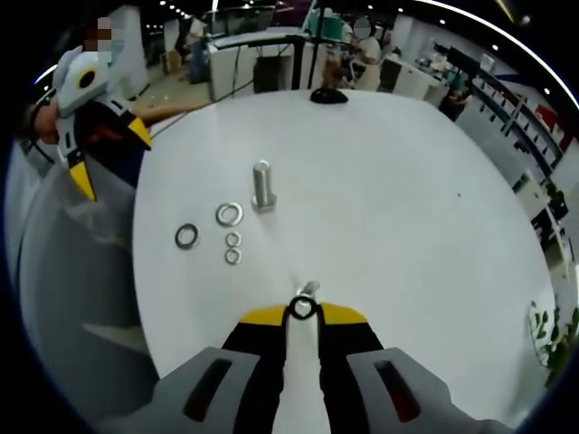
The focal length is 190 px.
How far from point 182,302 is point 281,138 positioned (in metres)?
0.304

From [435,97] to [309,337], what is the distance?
11.897ft

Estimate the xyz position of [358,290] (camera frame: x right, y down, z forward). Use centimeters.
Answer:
(7.1, 7.8, 19.8)

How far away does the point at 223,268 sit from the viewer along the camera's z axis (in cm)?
20.0

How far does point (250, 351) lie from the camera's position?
0.061 metres

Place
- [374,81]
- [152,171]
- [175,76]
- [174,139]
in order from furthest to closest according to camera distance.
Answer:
[175,76] → [374,81] → [174,139] → [152,171]

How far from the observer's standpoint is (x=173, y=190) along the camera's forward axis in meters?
0.251

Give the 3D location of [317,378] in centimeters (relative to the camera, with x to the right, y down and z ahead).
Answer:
(2.3, 15.8, 14.4)

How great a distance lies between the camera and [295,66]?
0.588 metres

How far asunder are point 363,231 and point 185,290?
9.04 inches

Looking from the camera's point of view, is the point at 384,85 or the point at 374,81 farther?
the point at 384,85

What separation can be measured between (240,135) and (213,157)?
0.248 ft

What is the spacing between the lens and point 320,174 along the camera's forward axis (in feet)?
0.938

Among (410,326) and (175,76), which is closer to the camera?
(410,326)

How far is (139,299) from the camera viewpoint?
0.163 metres

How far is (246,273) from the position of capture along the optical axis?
19.9 centimetres

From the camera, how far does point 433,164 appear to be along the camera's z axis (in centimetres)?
35.0

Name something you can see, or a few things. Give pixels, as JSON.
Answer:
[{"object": "small washer", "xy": [303, 308]}]
